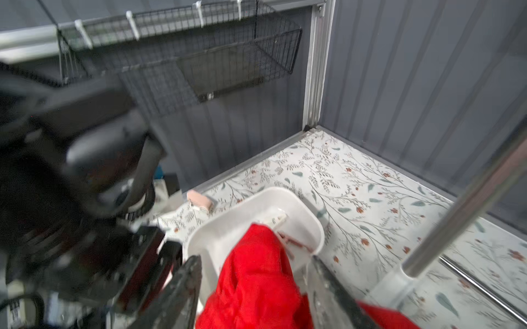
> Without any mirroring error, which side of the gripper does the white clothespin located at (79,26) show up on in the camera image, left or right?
left
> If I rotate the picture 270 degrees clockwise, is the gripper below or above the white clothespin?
above
